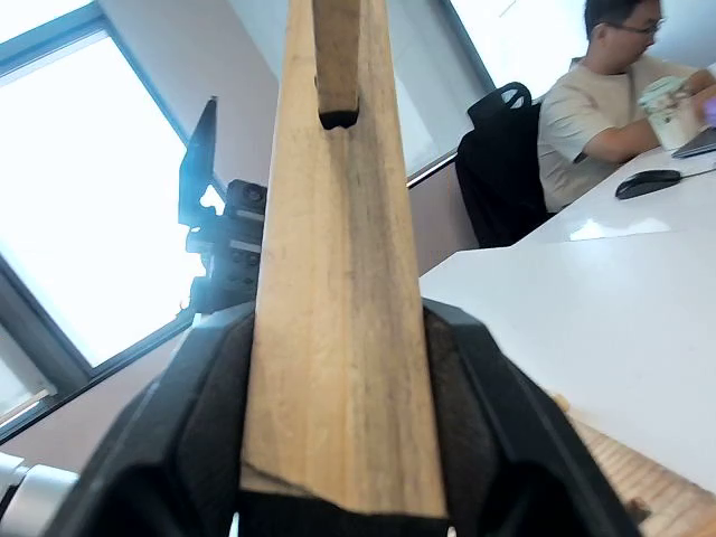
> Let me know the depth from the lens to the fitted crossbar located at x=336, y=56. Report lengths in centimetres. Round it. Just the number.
9
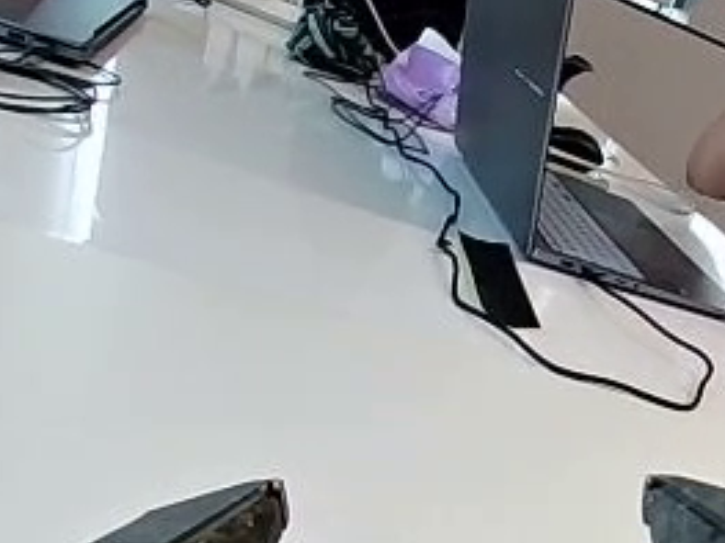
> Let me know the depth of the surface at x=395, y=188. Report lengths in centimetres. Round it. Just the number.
76
